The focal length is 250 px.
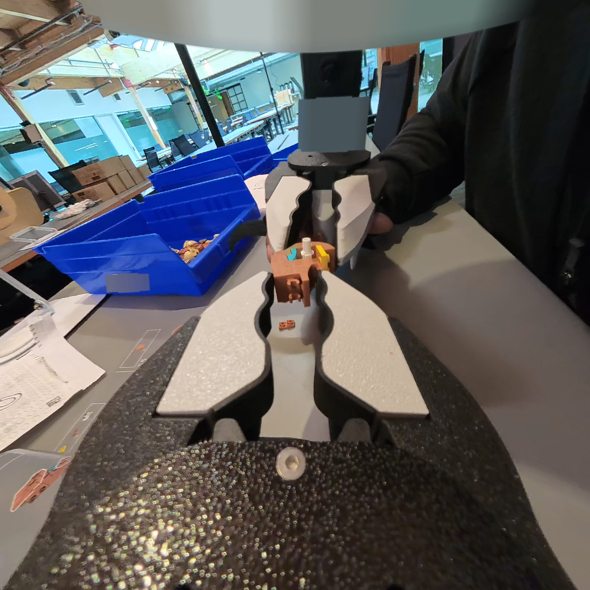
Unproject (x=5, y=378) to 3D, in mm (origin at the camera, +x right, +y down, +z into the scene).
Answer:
(-364, 105, 311)

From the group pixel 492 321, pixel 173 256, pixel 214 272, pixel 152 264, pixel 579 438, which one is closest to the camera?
pixel 579 438

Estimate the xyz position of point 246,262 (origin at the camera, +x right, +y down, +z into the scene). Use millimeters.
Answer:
(-76, -51, 390)

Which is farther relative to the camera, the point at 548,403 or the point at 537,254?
the point at 537,254

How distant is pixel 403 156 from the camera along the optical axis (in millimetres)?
320

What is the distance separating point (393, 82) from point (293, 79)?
5476 mm

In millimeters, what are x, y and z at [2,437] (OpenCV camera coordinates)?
(-268, 130, 227)

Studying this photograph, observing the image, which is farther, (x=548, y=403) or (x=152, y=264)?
(x=152, y=264)

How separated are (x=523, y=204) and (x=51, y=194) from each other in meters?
3.28

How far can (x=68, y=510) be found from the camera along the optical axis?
0.150 ft

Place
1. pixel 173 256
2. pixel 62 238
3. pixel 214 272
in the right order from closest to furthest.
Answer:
pixel 173 256 → pixel 214 272 → pixel 62 238

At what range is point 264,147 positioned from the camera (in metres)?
0.73

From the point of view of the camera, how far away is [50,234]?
1.50 m

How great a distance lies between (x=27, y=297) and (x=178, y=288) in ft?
6.59

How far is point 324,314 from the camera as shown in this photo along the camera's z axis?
0.10 meters

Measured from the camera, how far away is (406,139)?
334mm

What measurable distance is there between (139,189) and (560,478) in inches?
109.33

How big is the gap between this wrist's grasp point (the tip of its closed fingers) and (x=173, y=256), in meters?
0.21

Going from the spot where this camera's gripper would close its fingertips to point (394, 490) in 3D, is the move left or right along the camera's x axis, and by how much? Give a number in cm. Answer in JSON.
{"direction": "right", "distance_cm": 1.9}

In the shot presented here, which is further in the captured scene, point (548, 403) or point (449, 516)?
point (548, 403)

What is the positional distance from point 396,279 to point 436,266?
0.04 metres

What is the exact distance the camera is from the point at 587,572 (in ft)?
0.33

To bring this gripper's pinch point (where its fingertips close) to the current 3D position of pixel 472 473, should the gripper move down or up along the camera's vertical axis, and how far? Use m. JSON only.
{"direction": "down", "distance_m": 0.048}

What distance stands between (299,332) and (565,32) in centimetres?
28.1

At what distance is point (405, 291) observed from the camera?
250 millimetres

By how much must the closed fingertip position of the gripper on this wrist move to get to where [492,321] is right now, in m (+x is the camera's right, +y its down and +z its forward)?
(0.158, 0.032, 0.055)

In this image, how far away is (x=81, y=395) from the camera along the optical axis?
0.26 metres
